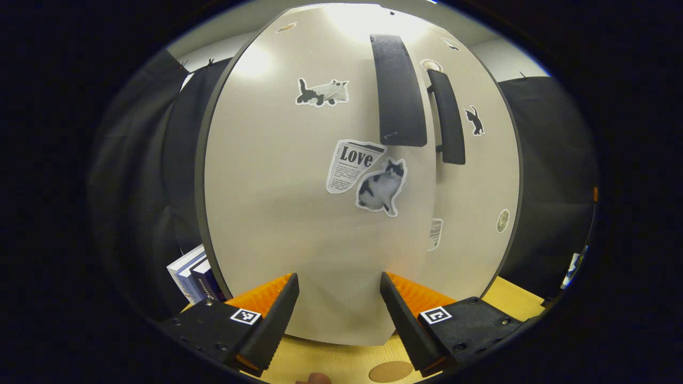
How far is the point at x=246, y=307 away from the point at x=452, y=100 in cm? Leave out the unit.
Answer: 26.8
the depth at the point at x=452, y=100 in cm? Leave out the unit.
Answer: 12.5
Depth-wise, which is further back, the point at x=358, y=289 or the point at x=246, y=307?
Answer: point at x=358, y=289
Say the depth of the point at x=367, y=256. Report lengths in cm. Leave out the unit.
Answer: 14.8
